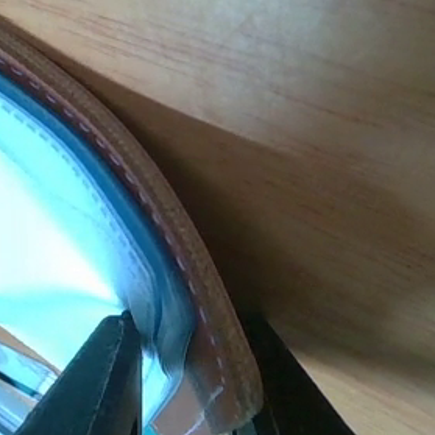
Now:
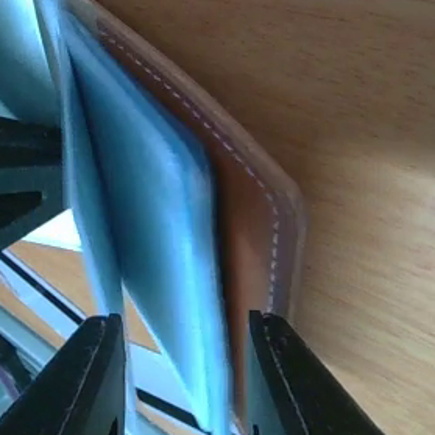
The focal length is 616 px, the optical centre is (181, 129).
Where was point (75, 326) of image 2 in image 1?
out of view
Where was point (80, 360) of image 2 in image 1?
on the gripper
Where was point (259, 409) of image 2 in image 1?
on the gripper
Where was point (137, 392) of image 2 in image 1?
out of view
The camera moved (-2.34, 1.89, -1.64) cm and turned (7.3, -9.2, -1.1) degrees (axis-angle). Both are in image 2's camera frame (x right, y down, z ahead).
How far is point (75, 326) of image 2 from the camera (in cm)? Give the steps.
In image 1: out of view, so can't triangulate
Estimated depth ≈ 29.2 cm
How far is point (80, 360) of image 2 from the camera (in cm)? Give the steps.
In image 1: it moves with the camera, so can't triangulate
Estimated depth ≈ 7.7 cm
